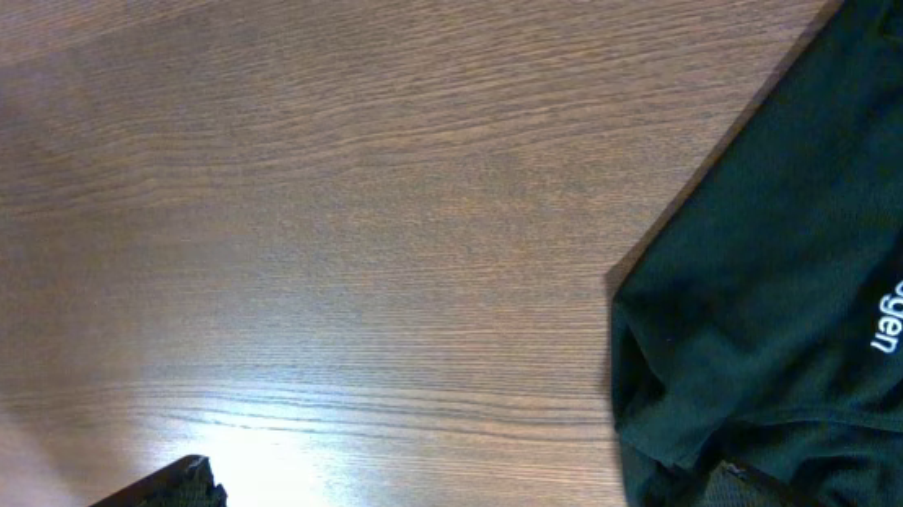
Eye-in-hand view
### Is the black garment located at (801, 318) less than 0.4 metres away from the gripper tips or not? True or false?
true

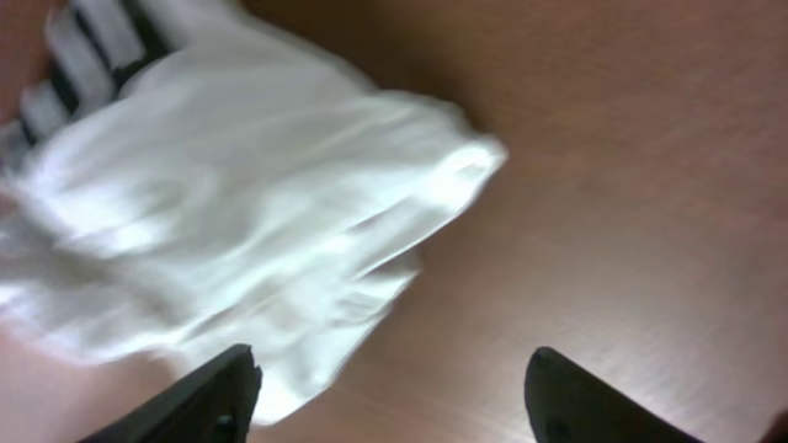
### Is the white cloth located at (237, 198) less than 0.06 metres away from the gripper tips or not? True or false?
false

